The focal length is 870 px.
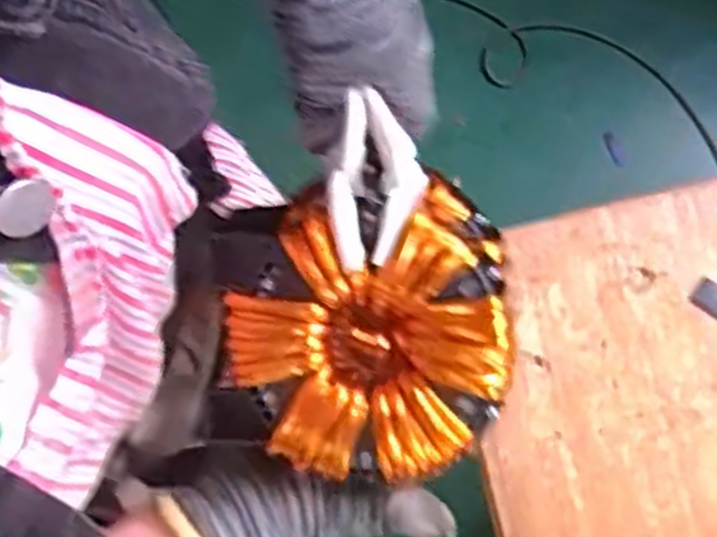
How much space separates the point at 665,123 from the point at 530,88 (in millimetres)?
237

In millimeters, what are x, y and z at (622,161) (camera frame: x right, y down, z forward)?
(443, -179, 1417)

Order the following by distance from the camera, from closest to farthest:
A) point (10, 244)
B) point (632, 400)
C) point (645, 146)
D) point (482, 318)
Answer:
1. point (10, 244)
2. point (482, 318)
3. point (632, 400)
4. point (645, 146)

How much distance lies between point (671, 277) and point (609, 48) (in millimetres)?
901

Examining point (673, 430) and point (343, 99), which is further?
point (673, 430)

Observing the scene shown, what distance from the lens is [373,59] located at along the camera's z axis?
1.304 feet

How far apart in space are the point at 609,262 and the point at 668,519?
0.651ft

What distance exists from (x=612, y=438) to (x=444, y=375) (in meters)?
0.297

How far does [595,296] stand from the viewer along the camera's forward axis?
66.7 centimetres

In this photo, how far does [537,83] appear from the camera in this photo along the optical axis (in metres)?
1.461

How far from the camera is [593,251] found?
2.205 ft

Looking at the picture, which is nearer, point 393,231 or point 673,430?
point 393,231

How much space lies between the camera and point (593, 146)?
1431 millimetres

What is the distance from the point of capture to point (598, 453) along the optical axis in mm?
637

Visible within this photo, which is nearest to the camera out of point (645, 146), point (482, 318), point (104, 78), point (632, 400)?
point (104, 78)

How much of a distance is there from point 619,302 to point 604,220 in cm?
6.6

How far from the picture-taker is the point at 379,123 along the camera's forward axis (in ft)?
1.357

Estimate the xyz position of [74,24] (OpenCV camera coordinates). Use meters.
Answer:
(-0.082, -0.071, 0.257)

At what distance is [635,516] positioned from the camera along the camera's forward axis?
637mm

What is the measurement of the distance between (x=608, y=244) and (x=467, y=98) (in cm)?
84.3

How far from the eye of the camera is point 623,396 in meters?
0.638

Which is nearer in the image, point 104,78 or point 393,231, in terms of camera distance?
point 104,78

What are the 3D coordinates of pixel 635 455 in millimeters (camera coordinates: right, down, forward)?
(208, 141, 643)
